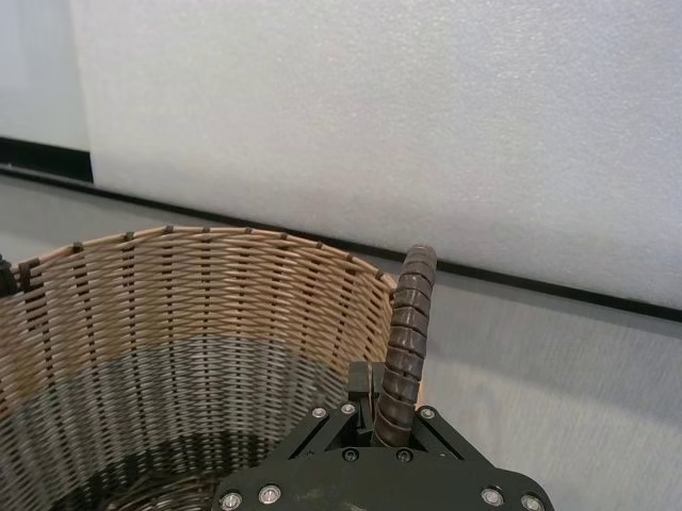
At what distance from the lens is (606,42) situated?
327 millimetres

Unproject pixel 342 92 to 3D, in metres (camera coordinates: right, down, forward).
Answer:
(0.002, -0.168, 0.424)

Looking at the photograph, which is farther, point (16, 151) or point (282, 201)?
point (16, 151)

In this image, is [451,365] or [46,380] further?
[451,365]

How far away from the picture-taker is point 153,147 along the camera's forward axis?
0.54 meters

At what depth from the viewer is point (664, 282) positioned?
1.199 ft

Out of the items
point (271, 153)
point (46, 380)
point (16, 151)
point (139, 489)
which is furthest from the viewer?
point (16, 151)

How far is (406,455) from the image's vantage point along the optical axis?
0.359 ft

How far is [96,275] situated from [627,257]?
17.71 inches

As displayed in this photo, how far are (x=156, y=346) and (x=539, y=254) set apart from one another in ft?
1.21

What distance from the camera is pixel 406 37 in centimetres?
38.3

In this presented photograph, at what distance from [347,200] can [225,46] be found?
0.21 m

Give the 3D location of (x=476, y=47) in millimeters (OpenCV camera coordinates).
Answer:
(118, -183, 363)

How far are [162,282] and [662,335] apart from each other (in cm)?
46.7

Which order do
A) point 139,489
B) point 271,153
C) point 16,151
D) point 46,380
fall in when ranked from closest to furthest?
1. point 46,380
2. point 139,489
3. point 271,153
4. point 16,151

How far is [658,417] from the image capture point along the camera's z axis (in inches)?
16.67

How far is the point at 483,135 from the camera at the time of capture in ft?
1.27

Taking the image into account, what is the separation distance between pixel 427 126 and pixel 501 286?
0.604ft

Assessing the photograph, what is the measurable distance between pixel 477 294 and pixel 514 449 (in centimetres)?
20.1

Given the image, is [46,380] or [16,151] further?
[16,151]

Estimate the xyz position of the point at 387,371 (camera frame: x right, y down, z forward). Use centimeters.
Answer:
(1.4, 3.5, 13.0)

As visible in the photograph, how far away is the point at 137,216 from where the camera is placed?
0.61 meters

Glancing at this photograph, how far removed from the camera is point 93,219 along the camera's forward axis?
642 mm
